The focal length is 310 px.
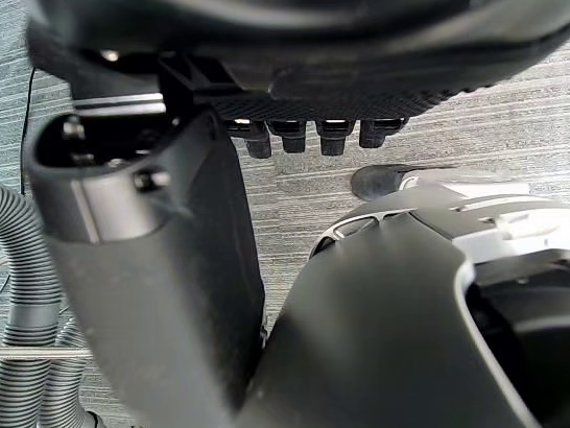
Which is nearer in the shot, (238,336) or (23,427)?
(238,336)

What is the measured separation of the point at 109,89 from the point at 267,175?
0.63 m

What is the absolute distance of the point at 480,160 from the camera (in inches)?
22.17

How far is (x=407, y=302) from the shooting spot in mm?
65

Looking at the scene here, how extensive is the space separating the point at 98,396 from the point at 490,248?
3.358ft

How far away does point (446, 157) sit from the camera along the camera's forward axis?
578mm

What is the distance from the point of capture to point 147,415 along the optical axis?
63 millimetres

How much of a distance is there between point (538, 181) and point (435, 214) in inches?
22.83

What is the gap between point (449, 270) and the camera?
2.75 inches

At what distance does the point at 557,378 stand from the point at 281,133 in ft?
0.33

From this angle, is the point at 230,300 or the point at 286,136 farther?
the point at 286,136

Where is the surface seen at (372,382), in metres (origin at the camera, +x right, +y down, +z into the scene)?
(0.015, 0.029, 0.054)

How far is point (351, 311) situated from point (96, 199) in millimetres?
51

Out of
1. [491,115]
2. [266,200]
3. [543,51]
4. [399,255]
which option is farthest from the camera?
[266,200]

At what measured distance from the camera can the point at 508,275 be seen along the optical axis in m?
0.07

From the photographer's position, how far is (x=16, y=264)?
34.8 centimetres

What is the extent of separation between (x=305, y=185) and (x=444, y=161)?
0.27 meters

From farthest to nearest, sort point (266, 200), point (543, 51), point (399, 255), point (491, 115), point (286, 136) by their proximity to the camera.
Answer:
point (266, 200)
point (491, 115)
point (286, 136)
point (399, 255)
point (543, 51)

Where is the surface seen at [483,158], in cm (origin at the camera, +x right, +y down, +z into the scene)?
(36.9, -10.4, 56.1)

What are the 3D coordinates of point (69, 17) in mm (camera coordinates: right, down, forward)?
(-31, -28, 47)

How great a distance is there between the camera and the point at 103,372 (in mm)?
59

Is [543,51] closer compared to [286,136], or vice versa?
[543,51]

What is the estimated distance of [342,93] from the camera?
0.06m
